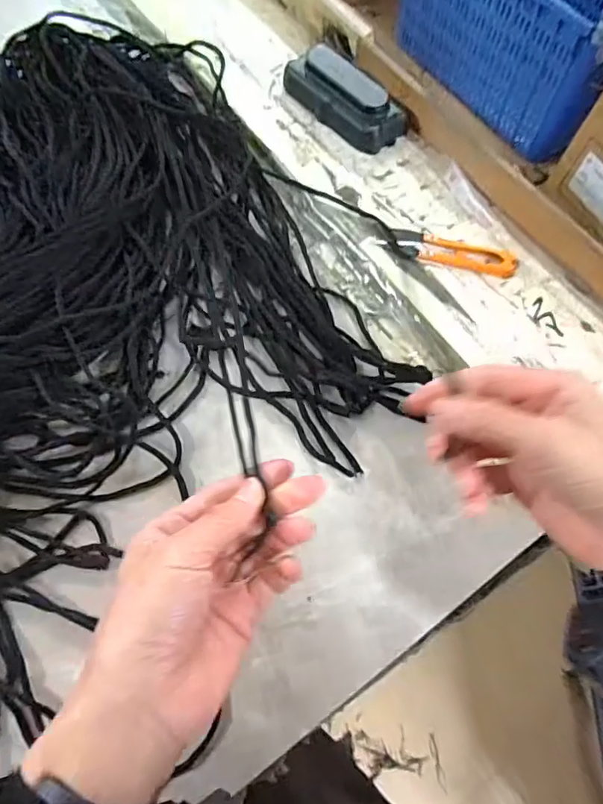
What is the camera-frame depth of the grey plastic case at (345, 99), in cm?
43.9
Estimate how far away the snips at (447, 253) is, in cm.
39.3
